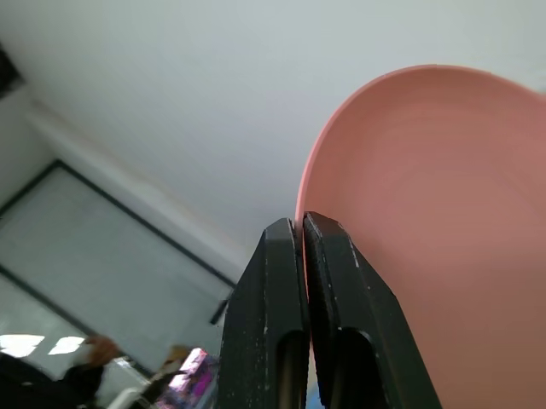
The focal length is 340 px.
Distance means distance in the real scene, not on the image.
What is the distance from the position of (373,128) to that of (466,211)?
0.05 meters

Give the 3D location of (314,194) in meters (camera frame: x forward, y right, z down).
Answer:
(0.114, 0.015, -0.003)

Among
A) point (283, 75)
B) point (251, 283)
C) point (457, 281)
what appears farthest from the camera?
point (283, 75)

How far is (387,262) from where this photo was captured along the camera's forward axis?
0.415 ft

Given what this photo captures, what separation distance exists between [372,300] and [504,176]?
4.94 inches

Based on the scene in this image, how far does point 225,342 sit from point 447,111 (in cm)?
14.0

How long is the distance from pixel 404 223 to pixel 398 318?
0.255 ft

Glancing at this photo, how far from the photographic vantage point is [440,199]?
14.0 cm

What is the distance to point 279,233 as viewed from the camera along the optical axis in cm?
8.3

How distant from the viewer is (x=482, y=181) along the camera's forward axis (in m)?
0.15

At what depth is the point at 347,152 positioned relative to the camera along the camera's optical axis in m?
0.13

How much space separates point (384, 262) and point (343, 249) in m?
0.06

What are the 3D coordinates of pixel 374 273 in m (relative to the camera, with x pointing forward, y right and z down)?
(0.071, 0.023, 0.015)

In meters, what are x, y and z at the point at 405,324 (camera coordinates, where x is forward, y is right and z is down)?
(0.062, 0.025, 0.022)

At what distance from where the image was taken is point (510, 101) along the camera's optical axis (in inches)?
5.94

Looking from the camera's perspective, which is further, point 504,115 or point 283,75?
point 283,75

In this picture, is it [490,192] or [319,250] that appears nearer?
[319,250]

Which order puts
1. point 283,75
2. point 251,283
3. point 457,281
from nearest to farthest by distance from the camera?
1. point 251,283
2. point 457,281
3. point 283,75

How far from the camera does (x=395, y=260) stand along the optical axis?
127 mm

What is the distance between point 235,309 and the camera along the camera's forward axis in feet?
0.22

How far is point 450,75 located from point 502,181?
53mm

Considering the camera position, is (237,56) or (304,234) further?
(237,56)

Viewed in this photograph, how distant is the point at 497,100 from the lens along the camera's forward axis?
0.495 feet
